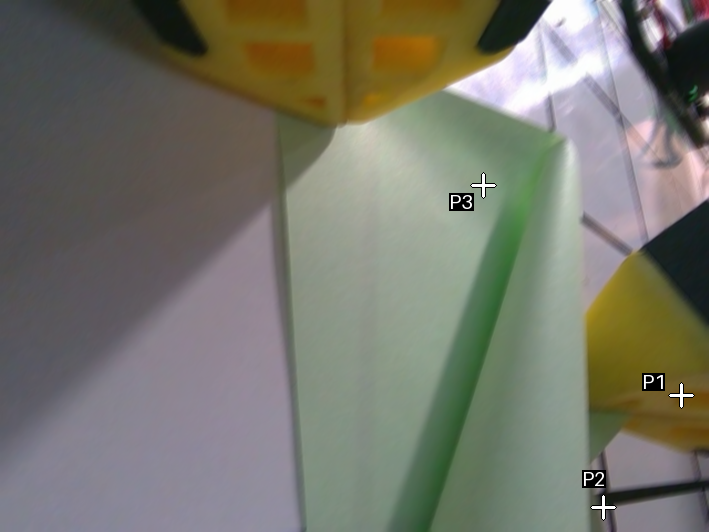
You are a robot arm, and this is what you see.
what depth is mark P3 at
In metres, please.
Approximately 0.127 m.
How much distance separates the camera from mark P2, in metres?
0.127 m or so.
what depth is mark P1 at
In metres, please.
0.102 m or so.
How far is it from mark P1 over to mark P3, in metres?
Approximately 0.071 m.
